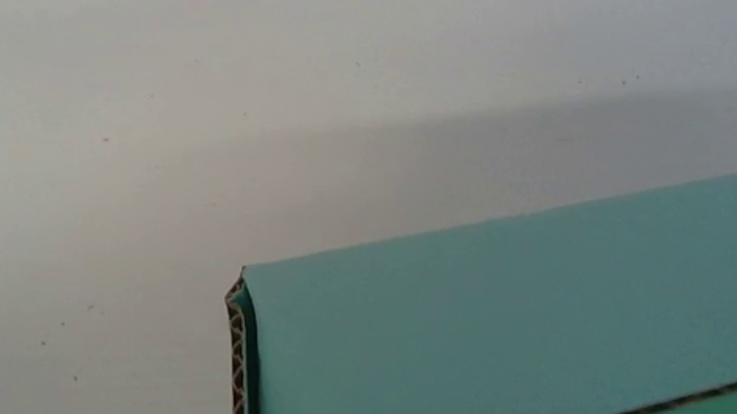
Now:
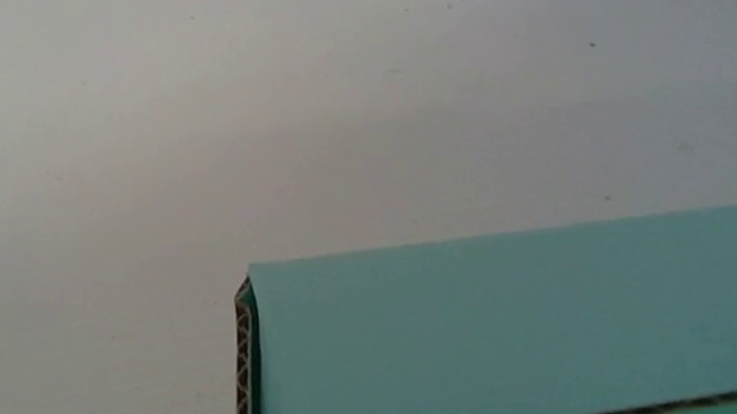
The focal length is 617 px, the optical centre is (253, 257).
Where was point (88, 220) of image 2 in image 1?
[244, 247]
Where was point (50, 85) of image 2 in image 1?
[211, 111]
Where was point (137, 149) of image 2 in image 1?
[298, 183]
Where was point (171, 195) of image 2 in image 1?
[332, 232]
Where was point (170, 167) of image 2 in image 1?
[332, 204]
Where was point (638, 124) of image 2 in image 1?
out of view
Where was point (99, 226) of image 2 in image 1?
[256, 255]
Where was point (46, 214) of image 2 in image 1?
[200, 236]
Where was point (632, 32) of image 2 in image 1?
out of view
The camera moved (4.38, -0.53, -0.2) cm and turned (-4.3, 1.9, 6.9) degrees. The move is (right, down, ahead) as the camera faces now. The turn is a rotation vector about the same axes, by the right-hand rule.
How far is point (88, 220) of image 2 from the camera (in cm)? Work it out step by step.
In image 1: (244, 247)
Lens distortion: small
Corrected for the turn = (244, 247) rotated by (4.3, -1.9, -6.9) degrees = (220, 203)
Shift in x = 220 − 88 = 132 px
Pixels from centre = 220 − 253 = -33 px
Depth = (focal length × move right − pixels from centre × move ahead) ÷ shift = (617 × 4.38 − (-33) × (-0.2)) ÷ 132 = (2702.46 − 6.6) ÷ 132 = 2695.86 ÷ 132 = 20.4 cm
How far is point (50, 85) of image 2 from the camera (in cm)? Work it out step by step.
In image 1: (211, 111)
Lens distortion: small
Corrected for the turn = (211, 111) rotated by (4.3, -1.9, -6.9) degrees = (169, 68)
Shift in x = 169 − 50 = 119 px
Pixels from centre = 169 − 253 = -84 px
Depth = (focal length × move right − pixels from centre × move ahead) ÷ shift = (617 × 4.38 − (-84) × (-0.2)) ÷ 119 = (2702.46 − 16.8) ÷ 119 = 2685.66 ÷ 119 = 22.6 cm
